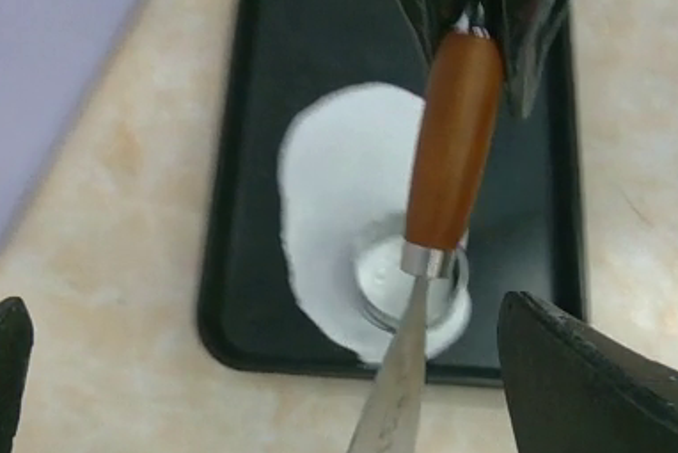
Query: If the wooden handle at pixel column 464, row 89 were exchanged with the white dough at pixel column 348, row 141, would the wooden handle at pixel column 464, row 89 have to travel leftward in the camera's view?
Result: yes
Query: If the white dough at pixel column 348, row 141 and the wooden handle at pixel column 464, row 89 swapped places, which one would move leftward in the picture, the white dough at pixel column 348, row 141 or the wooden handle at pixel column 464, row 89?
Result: the wooden handle
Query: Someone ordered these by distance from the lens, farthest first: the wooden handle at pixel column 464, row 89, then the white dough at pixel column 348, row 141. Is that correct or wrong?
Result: wrong
